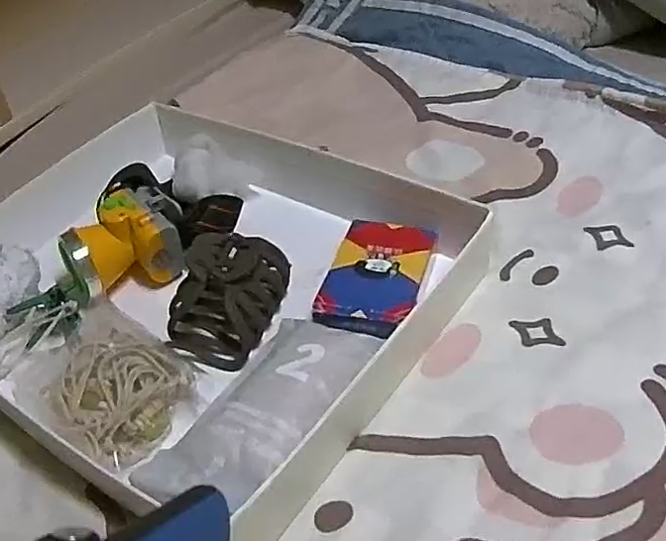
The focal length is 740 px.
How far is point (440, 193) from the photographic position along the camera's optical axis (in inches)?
18.96

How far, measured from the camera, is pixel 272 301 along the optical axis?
457 millimetres

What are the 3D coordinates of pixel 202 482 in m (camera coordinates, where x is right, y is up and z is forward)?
(-0.069, -0.105, 0.362)

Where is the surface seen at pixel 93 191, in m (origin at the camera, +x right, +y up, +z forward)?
(-0.199, 0.065, 0.588)

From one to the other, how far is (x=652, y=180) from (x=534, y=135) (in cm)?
11.1

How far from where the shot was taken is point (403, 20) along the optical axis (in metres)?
0.722

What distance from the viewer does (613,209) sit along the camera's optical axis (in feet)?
1.633

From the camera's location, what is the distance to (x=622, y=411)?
36.9 cm

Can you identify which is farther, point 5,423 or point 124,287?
point 124,287

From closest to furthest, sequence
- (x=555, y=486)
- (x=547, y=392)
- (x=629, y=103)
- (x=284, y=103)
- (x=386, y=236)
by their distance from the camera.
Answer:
(x=555, y=486) < (x=547, y=392) < (x=386, y=236) < (x=629, y=103) < (x=284, y=103)

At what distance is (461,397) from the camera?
401 millimetres

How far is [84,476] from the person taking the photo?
377 mm

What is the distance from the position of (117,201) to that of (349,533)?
27.5 centimetres

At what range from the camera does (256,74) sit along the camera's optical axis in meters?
0.697

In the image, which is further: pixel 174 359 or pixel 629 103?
pixel 629 103

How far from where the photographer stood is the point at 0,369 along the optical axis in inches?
17.91

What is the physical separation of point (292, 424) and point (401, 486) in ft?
0.212

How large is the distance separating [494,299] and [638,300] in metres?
0.092

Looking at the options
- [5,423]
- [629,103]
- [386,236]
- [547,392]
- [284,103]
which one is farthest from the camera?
[284,103]

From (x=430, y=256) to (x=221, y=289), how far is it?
14.1 centimetres

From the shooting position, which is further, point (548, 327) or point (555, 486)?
point (548, 327)

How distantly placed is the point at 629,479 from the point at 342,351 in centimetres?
17.2

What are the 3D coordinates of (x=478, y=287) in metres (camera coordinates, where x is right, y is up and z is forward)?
(0.094, -0.011, 0.476)
